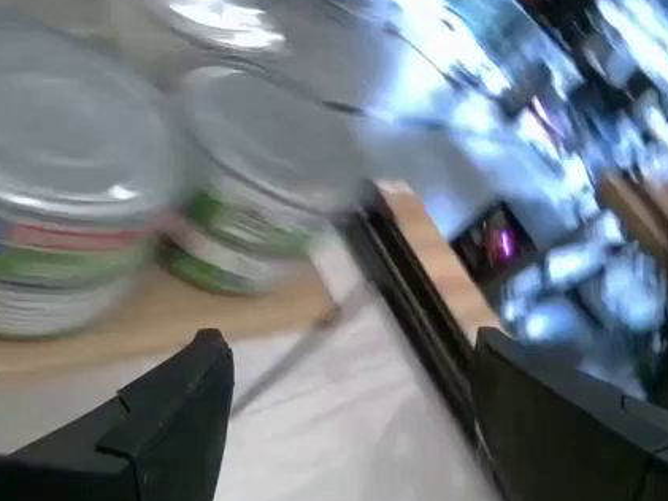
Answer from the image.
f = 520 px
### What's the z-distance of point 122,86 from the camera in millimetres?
About 174 mm

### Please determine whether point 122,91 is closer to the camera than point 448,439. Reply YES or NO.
YES

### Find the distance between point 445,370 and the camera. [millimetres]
About 518 mm

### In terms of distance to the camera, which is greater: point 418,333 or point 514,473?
Point 418,333

